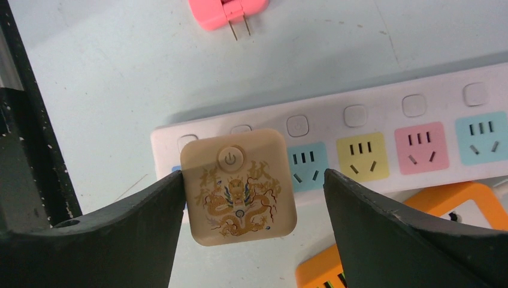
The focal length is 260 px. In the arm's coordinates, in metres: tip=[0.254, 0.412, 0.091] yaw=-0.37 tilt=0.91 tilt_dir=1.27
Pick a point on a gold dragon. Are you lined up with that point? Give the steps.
Gold dragon: at (239, 186)
Spot straight below the gripper: (255, 174)
Gap right in the image ≈ -0.006 m
Gap up in the image ≈ -0.004 m
Image right, in the arm's axes = (cos(yaw), sin(yaw)) = (cos(-0.37), sin(-0.37)) = (0.932, -0.362)
Image up, in the arm's axes = (-sin(yaw), cos(yaw)) = (0.362, 0.932)
Move = gap right × image right + gap up × image up = -0.006 × (0.932, -0.362) + (-0.004) × (0.362, 0.932) = (-0.007, -0.002) m
Target = tip + move = (0.254, 0.412) + (-0.007, -0.002) = (0.247, 0.410) m
Distance to move = √((-0.007)² + (-0.002)²) = 0.007 m
Lined up (within 0.02 m)? 0.007 < 0.02, so yes
